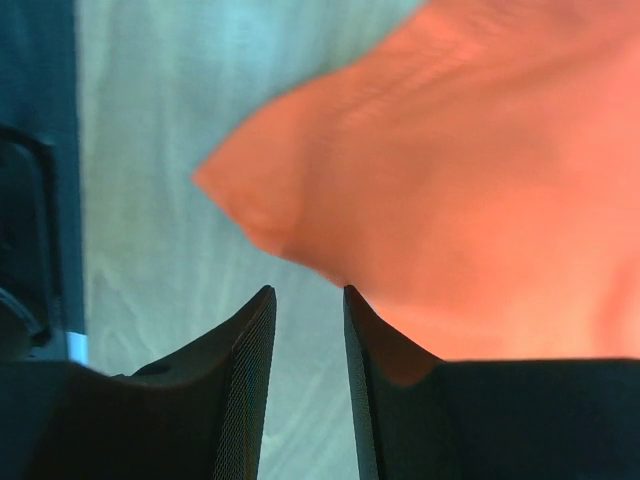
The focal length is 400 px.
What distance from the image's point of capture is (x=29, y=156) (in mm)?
155

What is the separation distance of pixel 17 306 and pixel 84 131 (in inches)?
3.79

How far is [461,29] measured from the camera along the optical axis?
0.12m

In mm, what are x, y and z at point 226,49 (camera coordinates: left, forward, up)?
(31, 127, 63)

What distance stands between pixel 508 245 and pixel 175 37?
5.68 inches

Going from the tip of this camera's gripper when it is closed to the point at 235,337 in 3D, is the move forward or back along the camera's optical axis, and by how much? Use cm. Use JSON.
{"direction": "back", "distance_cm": 5.4}

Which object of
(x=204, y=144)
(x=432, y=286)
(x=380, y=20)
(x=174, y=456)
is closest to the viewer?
(x=174, y=456)

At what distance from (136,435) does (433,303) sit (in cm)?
14.8

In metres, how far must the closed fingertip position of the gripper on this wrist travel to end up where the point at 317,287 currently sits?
0.03

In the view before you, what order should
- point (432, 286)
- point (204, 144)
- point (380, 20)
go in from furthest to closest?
point (432, 286)
point (204, 144)
point (380, 20)

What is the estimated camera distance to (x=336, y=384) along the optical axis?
8.66 inches

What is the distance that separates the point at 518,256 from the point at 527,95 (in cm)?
6.5

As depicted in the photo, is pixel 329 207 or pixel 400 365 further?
pixel 329 207

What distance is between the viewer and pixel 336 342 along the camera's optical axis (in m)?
0.20

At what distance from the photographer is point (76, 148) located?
15.1 cm

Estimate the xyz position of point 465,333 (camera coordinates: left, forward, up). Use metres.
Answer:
(-0.067, 0.185, -0.043)

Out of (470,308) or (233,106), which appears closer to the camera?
(233,106)

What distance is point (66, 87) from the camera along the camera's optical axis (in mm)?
138

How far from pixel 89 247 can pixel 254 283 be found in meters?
0.08

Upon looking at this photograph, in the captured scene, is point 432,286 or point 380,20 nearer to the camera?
point 380,20

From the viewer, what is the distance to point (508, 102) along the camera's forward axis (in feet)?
0.43

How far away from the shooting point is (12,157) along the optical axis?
0.507 feet

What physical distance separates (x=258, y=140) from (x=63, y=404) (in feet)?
0.39

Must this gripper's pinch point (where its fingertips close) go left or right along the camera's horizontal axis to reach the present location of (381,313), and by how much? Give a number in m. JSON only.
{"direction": "right", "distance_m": 0.033}

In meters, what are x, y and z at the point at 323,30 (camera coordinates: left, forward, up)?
(0.000, 0.122, 0.066)

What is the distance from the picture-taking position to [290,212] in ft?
0.52

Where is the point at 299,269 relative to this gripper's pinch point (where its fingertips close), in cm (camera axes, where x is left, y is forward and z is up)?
(0.5, 2.7, 0.7)
